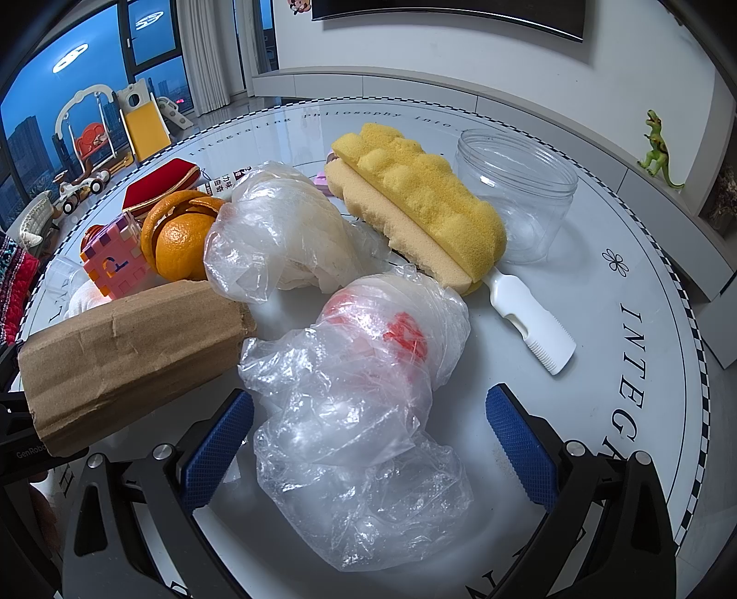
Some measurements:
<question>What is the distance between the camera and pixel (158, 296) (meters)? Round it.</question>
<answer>0.09 m</answer>
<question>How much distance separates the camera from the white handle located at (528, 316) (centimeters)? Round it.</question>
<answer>12 cm</answer>
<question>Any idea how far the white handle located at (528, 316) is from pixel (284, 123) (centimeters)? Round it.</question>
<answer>41 cm</answer>
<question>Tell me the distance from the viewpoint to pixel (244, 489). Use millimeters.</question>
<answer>90 mm</answer>
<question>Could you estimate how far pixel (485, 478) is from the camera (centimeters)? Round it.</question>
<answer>9 cm</answer>
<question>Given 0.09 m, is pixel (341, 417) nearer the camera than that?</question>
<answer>yes</answer>
